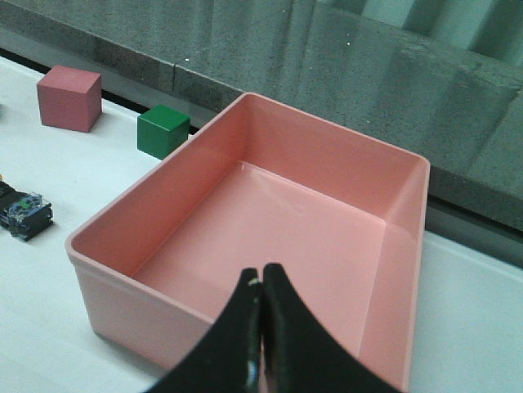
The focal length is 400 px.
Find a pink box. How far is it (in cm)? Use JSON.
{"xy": [147, 323], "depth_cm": 27.2}
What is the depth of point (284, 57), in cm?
65.7
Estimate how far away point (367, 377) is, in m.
0.063
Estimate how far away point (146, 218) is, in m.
0.353
